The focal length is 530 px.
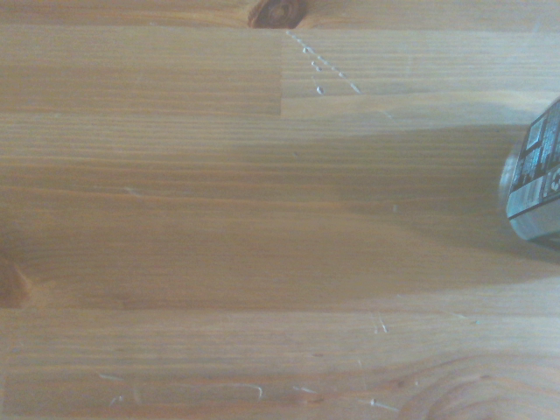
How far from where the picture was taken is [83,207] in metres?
0.249

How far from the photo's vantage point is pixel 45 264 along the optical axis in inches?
9.60

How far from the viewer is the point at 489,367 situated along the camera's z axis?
0.235 metres

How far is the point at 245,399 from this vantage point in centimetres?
23.3

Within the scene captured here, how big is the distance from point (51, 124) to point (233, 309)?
0.124 meters

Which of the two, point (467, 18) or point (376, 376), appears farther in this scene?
point (467, 18)

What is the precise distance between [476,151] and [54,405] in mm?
223

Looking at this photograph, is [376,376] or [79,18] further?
[79,18]

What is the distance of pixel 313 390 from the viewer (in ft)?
0.766

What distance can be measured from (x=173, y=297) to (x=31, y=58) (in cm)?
13.8

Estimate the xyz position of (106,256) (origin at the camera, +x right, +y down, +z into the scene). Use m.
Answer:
(-0.079, 0.019, 0.245)

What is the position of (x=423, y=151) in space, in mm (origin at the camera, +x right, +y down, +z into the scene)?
(69, -31, 253)

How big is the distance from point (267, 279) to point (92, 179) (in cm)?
9.5

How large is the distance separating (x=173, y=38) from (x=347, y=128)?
97 millimetres

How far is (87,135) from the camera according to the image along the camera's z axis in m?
0.255

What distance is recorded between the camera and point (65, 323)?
0.785 feet

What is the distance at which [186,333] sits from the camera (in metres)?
0.238

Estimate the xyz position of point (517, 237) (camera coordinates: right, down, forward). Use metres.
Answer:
(0.110, 0.010, 0.245)

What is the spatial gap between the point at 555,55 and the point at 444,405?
17.5 centimetres

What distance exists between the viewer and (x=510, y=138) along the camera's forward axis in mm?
254
